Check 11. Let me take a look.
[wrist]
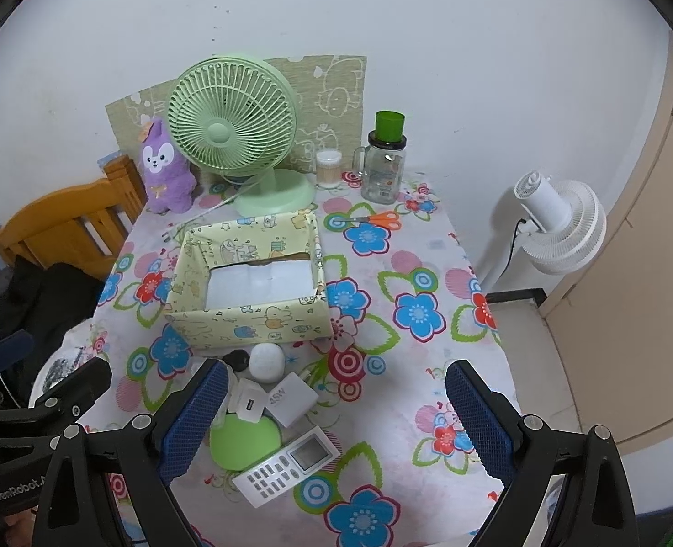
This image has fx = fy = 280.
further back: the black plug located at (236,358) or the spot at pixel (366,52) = the spot at pixel (366,52)
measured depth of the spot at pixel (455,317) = 39.2 centimeters
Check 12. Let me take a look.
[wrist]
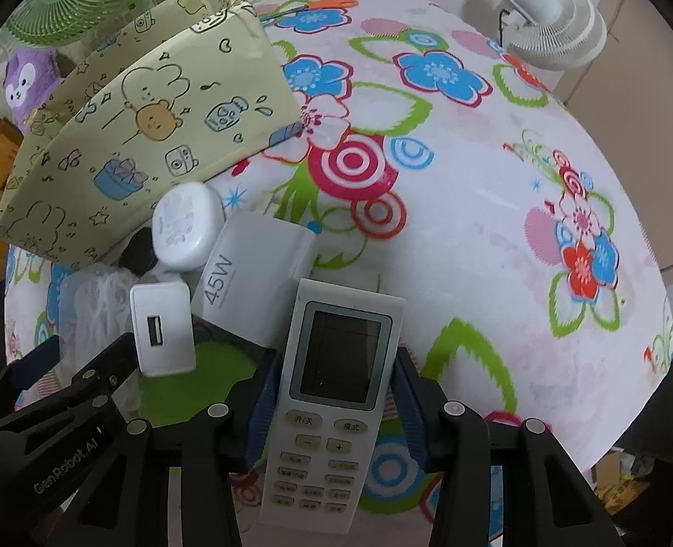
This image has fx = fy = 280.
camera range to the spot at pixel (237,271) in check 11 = 43.6 centimeters
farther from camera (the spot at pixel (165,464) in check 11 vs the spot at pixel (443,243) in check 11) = the spot at pixel (443,243) in check 11
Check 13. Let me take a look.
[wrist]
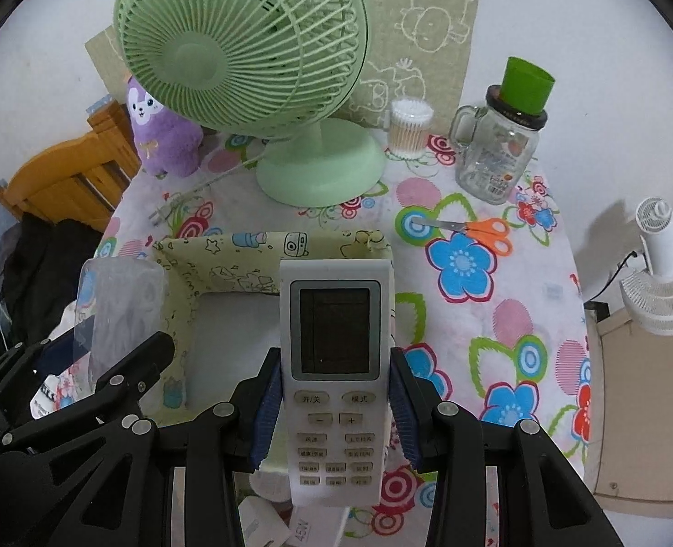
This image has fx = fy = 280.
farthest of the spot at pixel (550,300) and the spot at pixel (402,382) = the spot at pixel (550,300)
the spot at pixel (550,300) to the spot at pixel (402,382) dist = 27.9 centimeters
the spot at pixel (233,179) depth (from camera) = 36.2 centimeters
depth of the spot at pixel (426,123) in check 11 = 55.9 centimeters
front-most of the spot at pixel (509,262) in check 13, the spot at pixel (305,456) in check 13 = the spot at pixel (305,456) in check 13
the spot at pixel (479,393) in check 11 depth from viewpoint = 8.1 centimeters
